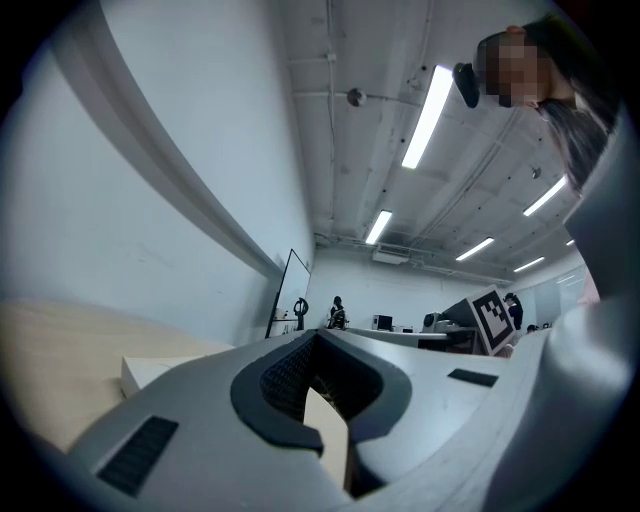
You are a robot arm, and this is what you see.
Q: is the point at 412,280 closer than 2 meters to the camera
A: no
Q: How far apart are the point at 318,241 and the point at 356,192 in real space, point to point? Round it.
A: Looks like 2.1 meters.
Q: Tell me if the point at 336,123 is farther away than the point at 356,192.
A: no
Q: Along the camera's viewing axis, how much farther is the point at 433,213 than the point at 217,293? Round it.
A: Around 1.8 meters, I think.
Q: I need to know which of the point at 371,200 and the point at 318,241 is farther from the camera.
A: The point at 318,241 lies farther out.
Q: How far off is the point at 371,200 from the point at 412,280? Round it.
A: Around 3.0 meters, point to point.
